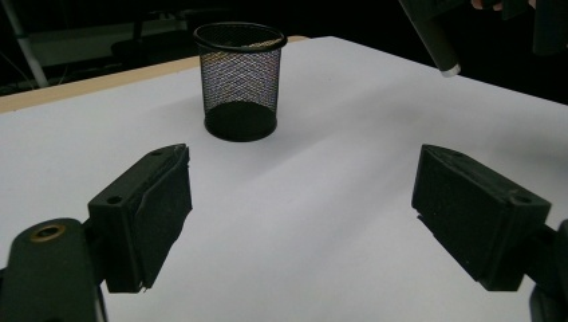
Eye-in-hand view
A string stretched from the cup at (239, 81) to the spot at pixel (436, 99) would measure 32.4 centimetres.
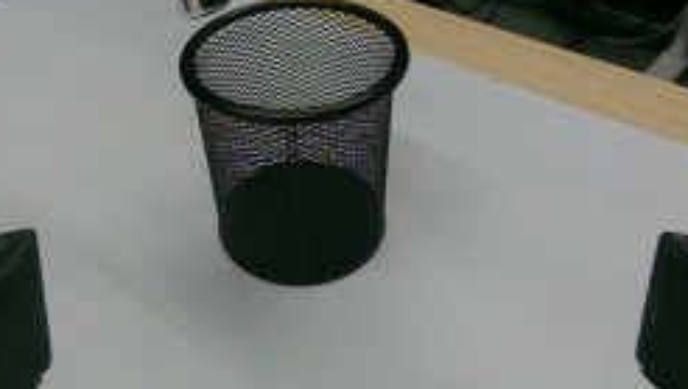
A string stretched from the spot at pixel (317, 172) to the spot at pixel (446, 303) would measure 8.8 centimetres.
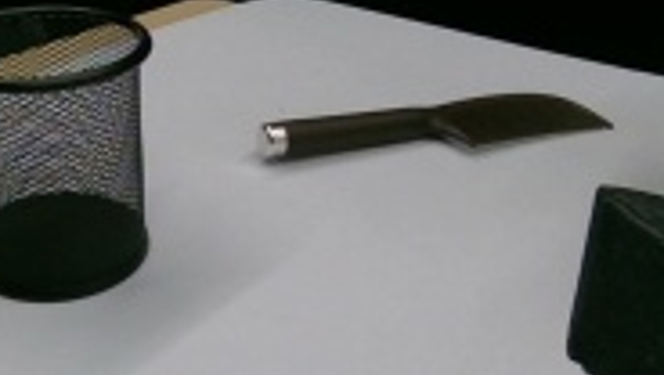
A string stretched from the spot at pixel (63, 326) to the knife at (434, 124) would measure 25.5 centimetres.
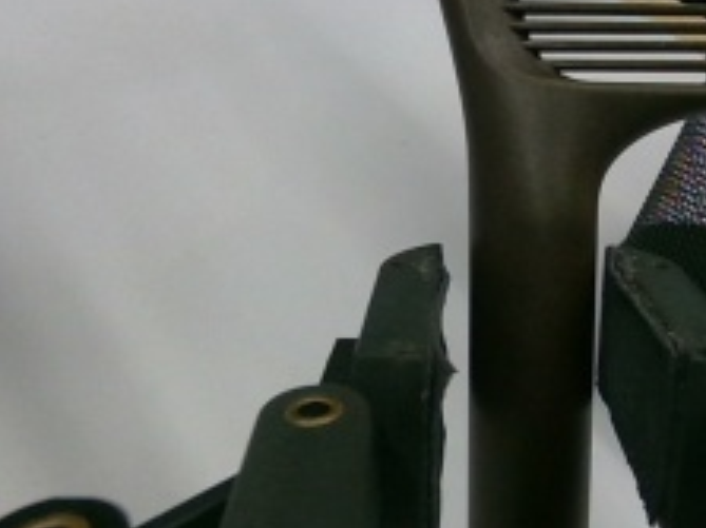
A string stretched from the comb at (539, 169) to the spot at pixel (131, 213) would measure 20.3 centimetres.
